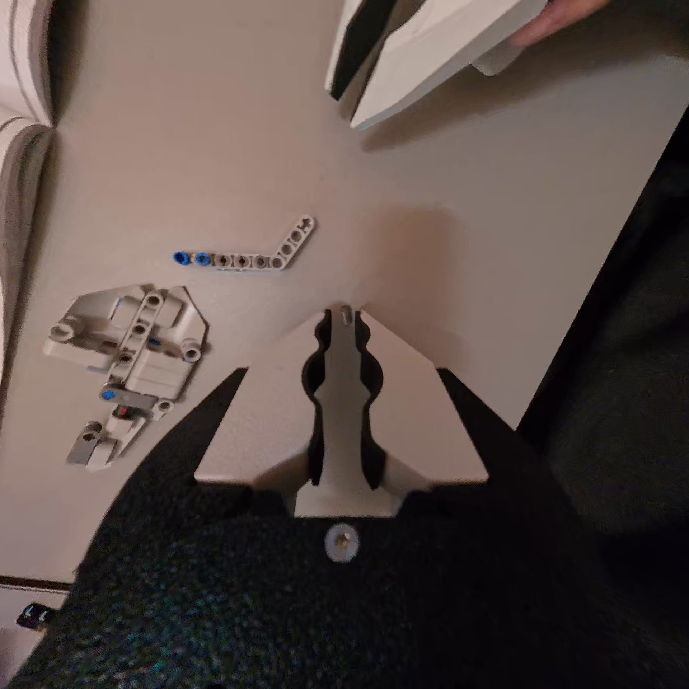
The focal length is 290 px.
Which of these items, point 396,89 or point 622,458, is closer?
point 396,89

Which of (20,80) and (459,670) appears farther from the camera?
(20,80)

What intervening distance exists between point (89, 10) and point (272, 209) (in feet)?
0.32

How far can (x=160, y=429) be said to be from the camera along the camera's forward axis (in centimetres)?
16.3

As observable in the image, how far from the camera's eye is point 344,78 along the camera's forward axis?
11.3 centimetres

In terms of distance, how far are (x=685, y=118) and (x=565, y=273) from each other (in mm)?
110

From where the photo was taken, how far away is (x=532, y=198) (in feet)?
0.53

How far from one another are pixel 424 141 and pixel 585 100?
0.298ft

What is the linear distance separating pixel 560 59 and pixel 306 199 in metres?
0.15

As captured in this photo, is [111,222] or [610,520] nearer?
[111,222]

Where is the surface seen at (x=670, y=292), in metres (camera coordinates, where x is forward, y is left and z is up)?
(0.164, -0.185, 0.029)

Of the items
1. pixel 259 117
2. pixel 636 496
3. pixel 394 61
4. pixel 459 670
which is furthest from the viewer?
pixel 636 496

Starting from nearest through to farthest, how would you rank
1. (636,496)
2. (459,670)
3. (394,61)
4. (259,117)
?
(459,670) < (394,61) < (259,117) < (636,496)

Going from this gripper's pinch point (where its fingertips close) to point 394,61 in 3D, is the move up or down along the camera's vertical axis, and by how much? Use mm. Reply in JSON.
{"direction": "up", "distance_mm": 78}

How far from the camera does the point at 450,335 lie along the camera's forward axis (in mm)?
175

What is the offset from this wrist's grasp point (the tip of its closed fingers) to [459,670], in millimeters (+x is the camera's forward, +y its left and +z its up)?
(-115, -15, -57)

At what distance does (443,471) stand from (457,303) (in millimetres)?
126

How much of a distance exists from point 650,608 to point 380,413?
0.21 m

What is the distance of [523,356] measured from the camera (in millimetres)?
185

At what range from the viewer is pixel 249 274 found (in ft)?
0.49

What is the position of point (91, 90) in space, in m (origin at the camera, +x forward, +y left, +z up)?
(0.122, 0.107, 0.107)

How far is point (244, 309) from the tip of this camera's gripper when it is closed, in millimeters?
53

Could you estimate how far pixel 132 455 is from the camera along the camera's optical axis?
0.539ft

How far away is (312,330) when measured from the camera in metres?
0.12

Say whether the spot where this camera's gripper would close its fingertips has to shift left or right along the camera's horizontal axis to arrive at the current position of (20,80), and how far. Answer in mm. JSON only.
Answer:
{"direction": "left", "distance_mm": 123}

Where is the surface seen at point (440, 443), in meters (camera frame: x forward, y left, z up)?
(0.072, -0.024, -0.025)

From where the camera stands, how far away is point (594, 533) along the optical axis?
179mm
